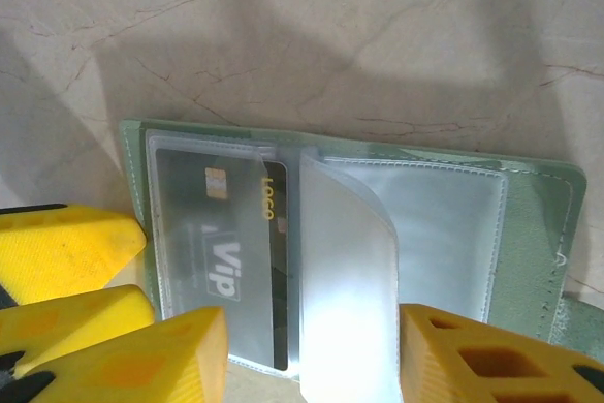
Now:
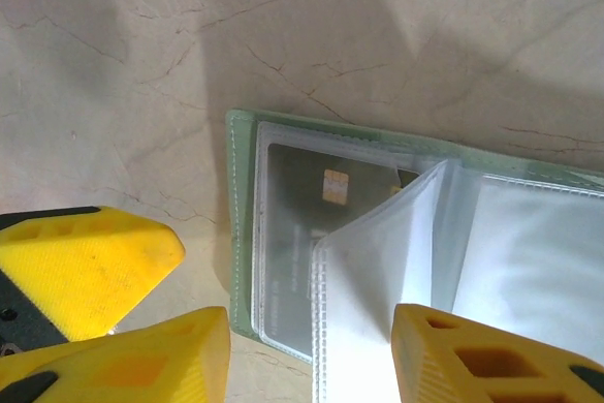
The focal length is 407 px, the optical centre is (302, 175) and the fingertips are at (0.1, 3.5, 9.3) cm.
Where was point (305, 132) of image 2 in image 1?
[186, 136]
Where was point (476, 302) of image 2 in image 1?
[347, 275]
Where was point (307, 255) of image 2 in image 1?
[201, 252]
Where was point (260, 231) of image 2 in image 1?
[159, 234]
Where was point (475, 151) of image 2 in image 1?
[331, 139]
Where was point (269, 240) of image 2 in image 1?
[168, 241]
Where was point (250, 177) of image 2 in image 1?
[144, 182]
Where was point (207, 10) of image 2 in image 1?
[98, 27]
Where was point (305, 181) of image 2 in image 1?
[190, 181]
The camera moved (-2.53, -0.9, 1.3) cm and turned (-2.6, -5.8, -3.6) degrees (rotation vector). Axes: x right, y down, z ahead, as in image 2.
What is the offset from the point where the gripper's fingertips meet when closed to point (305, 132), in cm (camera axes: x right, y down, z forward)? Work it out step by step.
In image 1: (186, 136)
Lens distortion: small
Without the rotation = (186, 136) rotated by (2.6, 5.8, 3.6) degrees = (232, 113)
Shift in x = 232 - 305 = -73 px
Pixels from centre = 232 - 302 = -70 px
Depth = (focal length * move right - pixels from centre * move ahead) / shift = (407 * (-2.53) - (-70) * 1.3) / (-73) = (-1029.71 - (-91)) / (-73) = -938.71 / (-73) = 12.9 cm
Right of the camera = (x - centre x) * depth / focal length = (305 - 302) * 12.9 / 407 = 0.1 cm
Down from the camera = (y - centre y) * depth / focal length = (132 - 175) * 12.9 / 407 = -1.4 cm
Offset = (right, down, depth) - fingertips = (0.1, -1.4, 12.9) - (0.1, 3.5, 9.3) = (0.0, -4.9, 3.6) cm
Between the fingers? no
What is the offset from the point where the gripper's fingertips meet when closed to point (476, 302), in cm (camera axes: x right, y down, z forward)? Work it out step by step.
In image 1: (347, 275)
Lens distortion: small
Without the rotation = (347, 275) rotated by (2.6, 5.8, 3.6) degrees = (383, 261)
Shift in x = 383 - 476 = -93 px
Pixels from centre = 383 - 302 = 81 px
Depth = (focal length * move right - pixels from centre * move ahead) / shift = (407 * (-2.53) - 81 * 1.3) / (-93) = (-1029.71 - 105.3) / (-93) = -1135.01 / (-93) = 12.2 cm
Right of the camera = (x - centre x) * depth / focal length = (476 - 302) * 12.2 / 407 = 5.2 cm
Down from the camera = (y - centre y) * depth / focal length = (302 - 175) * 12.2 / 407 = 3.8 cm
Offset = (right, down, depth) - fingertips = (5.2, 3.8, 12.2) - (0.1, 3.5, 9.3) = (5.1, 0.3, 2.9) cm
Between the fingers? no
